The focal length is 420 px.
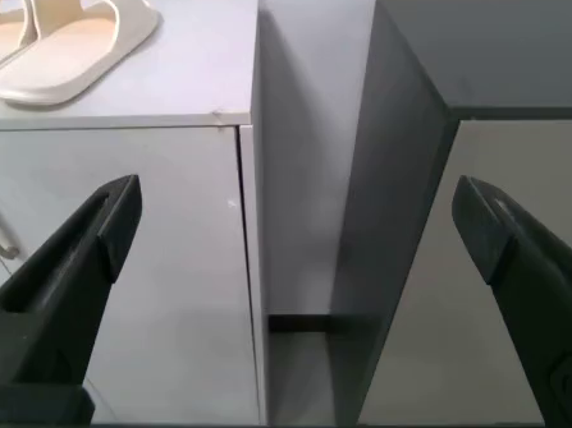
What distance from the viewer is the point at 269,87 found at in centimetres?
68.7

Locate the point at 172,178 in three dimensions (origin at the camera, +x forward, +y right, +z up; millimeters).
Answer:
(401, -112, 35)

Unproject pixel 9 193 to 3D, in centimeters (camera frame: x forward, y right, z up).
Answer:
(41.0, -28.1, 2.1)

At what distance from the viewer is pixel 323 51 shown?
651 mm

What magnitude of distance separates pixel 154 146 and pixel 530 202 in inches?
15.60

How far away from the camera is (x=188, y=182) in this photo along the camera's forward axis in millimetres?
405

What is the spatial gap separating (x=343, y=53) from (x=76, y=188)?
45.0cm

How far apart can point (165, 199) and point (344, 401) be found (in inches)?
26.48

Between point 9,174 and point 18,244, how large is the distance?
0.123m

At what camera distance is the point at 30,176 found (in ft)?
1.291

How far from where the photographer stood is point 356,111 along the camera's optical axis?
0.724 metres

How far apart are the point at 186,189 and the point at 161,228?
6.9cm

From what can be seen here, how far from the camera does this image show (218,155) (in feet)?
1.250

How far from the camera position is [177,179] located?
402 millimetres

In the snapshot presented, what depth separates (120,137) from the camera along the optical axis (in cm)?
36.2

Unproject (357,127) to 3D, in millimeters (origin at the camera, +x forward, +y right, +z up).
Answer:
(737, 124, 154)

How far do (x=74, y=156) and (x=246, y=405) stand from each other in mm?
626

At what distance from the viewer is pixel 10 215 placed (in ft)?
1.428
